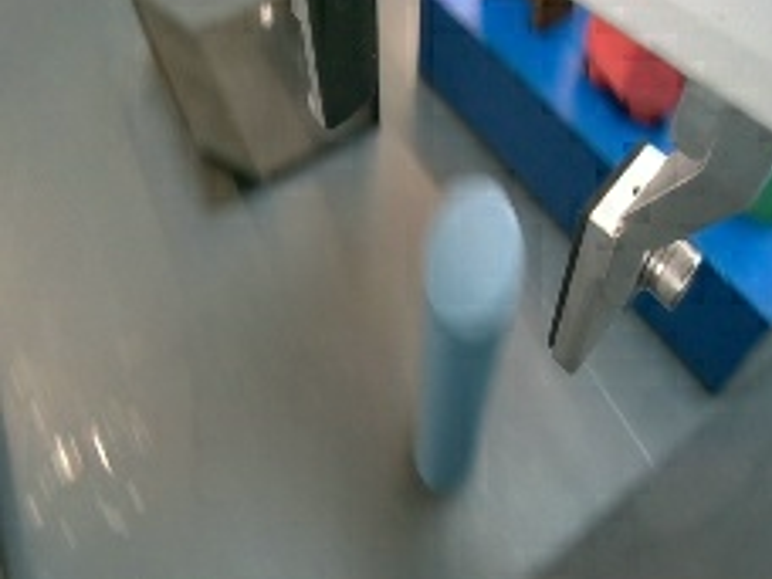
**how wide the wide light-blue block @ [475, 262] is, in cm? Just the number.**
2.3

